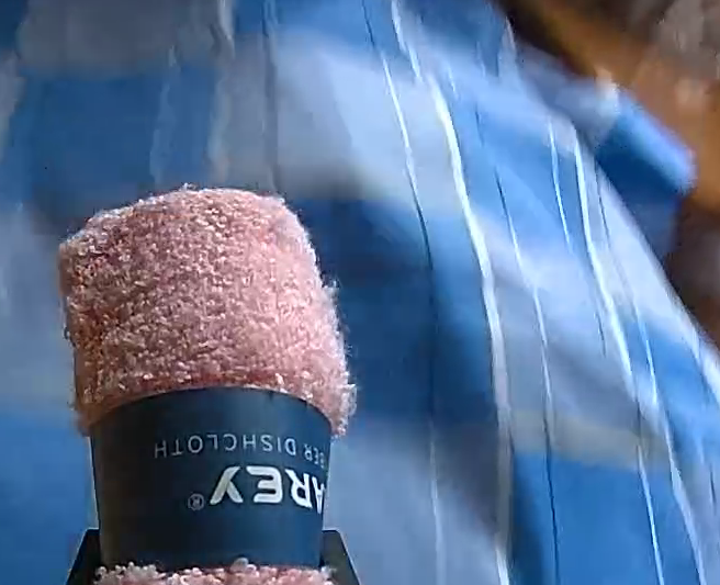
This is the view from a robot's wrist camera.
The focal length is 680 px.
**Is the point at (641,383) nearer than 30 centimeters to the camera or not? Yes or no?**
no

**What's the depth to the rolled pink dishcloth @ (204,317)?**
Around 10.2 centimeters.

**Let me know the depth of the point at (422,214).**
Approximately 43.6 centimeters.

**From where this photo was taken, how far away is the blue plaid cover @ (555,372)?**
That's 42.3 centimeters.

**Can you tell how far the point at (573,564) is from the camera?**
Around 36.8 centimeters.

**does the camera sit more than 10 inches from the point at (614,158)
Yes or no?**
yes

